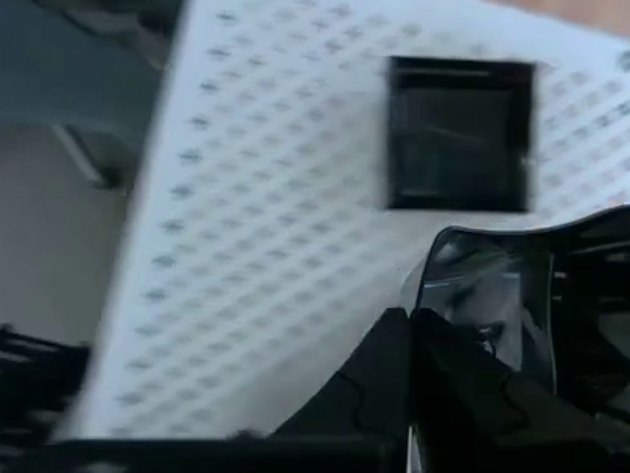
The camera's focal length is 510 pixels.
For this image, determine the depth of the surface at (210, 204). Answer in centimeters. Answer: 23.3 centimeters
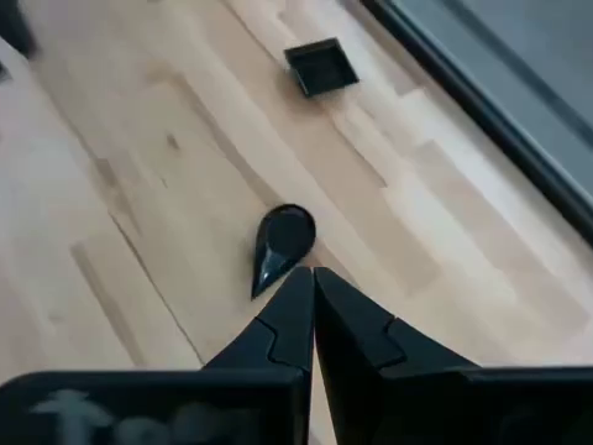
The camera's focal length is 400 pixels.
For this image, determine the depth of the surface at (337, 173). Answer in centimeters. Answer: 39.3 centimeters
